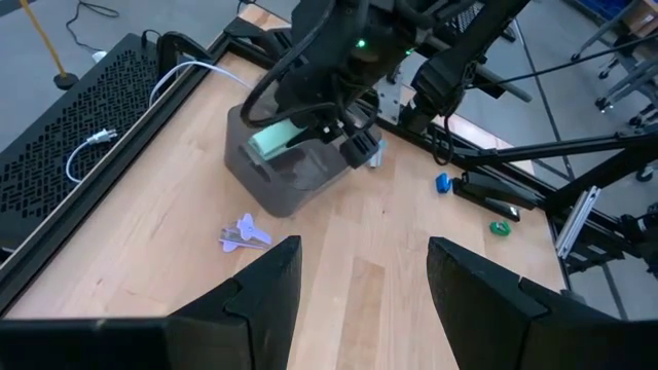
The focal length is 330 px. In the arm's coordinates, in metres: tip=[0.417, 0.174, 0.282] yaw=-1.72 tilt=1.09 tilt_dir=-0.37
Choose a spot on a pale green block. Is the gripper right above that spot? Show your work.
Pale green block: pixel (275, 138)
Going straight down, the gripper lands: below the picture
Offset right in the picture ≈ -0.004 m
Offset up in the picture ≈ 0.258 m
Picture right, in the arm's axes = (cos(yaw), sin(yaw)) = (cos(-1.72), sin(-1.72)) = (-0.149, -0.989)
Picture up, in the arm's axes = (-sin(yaw), cos(yaw)) = (0.989, -0.149)
Move = offset right * picture right + offset up * picture up = -0.004 * (-0.149, -0.989) + 0.258 * (0.989, -0.149) = (0.256, -0.034) m
Target = tip + move = (0.417, 0.174) + (0.256, -0.034) = (0.673, 0.140) m
Length of the move = sqrt(0.256^2 + (-0.034)^2) = 0.258 m
Lined up (within 0.02 m)? 0.258 >= 0.02, so no
